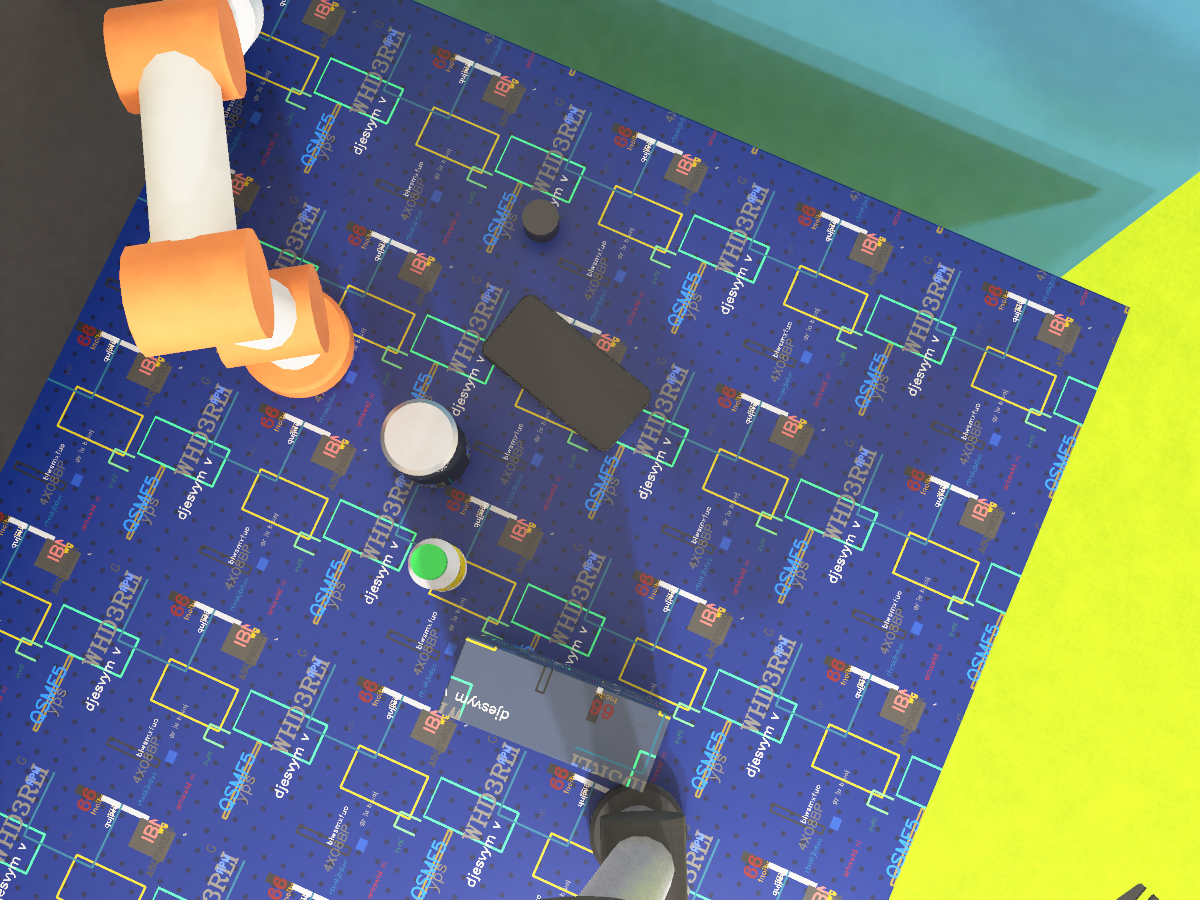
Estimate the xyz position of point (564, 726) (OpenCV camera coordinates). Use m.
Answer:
(-0.027, 0.212, 1.102)

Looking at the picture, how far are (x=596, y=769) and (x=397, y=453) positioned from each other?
31.6cm

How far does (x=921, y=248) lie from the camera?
1.362 metres

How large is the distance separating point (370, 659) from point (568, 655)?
0.181 m

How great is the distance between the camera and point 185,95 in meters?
1.031

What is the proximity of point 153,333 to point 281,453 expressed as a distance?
0.385 meters

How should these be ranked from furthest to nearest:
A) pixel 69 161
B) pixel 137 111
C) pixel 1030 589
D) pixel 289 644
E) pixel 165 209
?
pixel 1030 589 > pixel 289 644 > pixel 69 161 > pixel 137 111 > pixel 165 209

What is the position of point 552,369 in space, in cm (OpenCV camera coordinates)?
(-4.4, -7.5, 134.0)

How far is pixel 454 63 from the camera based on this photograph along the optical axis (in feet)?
4.543

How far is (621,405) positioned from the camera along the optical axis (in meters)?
1.336

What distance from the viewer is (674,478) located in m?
1.335

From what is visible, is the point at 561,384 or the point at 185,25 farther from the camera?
the point at 561,384

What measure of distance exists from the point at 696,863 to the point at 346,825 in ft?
1.040

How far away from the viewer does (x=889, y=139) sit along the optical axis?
1.604m

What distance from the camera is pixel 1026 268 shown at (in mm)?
1360

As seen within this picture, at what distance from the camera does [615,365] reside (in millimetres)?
1340
